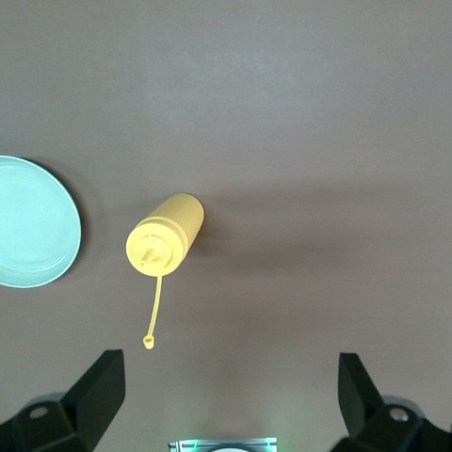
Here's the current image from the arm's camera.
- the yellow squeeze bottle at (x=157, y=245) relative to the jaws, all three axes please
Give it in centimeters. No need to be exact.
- left 9 cm, up 2 cm, forward 22 cm
